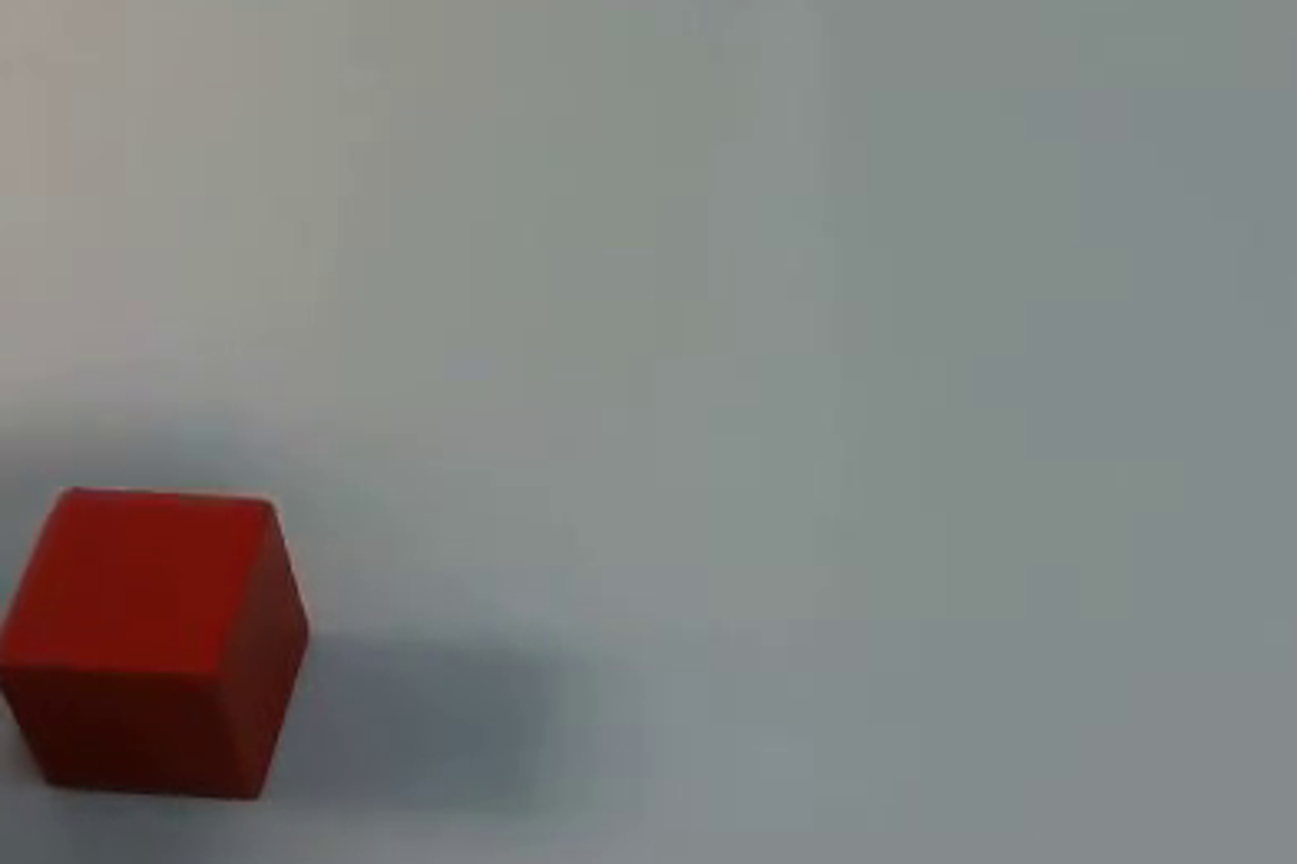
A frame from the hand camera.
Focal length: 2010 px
Prompt: 10 cm of clearance, enough for the red cube? Reply YES or NO.
Response: YES

